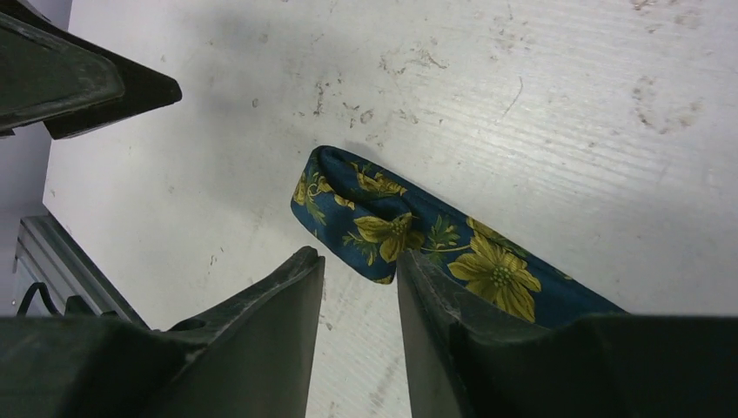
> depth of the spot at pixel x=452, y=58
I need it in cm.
19.6
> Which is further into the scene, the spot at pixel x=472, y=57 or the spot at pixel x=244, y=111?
spot at pixel x=244, y=111
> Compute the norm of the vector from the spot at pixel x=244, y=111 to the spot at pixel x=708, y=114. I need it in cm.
26.6
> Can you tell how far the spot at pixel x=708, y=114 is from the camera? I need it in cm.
14.2
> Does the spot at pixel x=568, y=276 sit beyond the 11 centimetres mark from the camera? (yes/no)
yes
